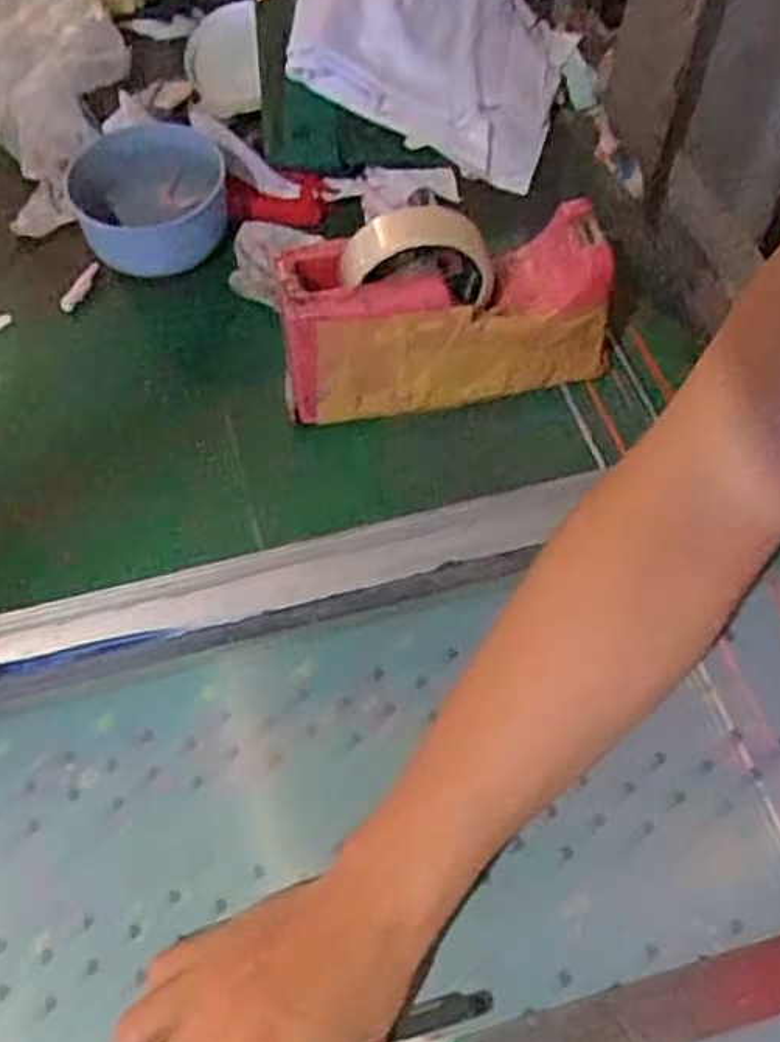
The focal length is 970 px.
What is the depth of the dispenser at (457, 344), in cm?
59.2
